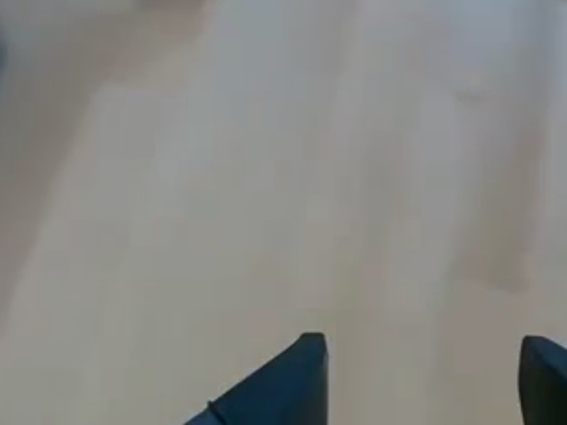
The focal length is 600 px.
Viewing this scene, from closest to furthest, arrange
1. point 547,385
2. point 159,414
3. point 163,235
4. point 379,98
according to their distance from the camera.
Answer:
point 547,385
point 159,414
point 163,235
point 379,98

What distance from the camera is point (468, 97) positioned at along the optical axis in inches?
15.75

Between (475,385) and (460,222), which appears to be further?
(460,222)

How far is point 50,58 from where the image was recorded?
40.6 centimetres

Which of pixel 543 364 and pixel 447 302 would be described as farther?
pixel 447 302

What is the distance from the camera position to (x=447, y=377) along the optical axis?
13.03 inches

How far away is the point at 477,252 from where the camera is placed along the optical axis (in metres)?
0.359

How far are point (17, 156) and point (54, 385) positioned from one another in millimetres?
138

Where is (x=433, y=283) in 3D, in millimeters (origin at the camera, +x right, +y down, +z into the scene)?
(91, 43, 352)

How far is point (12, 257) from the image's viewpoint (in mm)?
358

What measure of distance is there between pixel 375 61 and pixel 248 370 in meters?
0.220

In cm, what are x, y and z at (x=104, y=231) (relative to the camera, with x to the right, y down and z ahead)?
(-10.1, 1.2, 36.4)

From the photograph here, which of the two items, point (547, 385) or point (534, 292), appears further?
point (534, 292)

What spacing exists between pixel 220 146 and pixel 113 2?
0.126 metres

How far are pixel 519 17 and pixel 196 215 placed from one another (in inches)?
10.62

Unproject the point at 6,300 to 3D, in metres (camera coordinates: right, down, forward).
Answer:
(-0.150, 0.049, 0.349)

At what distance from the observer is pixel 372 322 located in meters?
0.343

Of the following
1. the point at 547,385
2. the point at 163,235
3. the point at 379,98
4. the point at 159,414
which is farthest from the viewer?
the point at 379,98

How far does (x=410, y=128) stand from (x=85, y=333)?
232mm

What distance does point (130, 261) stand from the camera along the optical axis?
35.7 cm

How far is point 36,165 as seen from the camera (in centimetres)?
37.9

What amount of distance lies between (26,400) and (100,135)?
158 mm

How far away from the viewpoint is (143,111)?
393mm
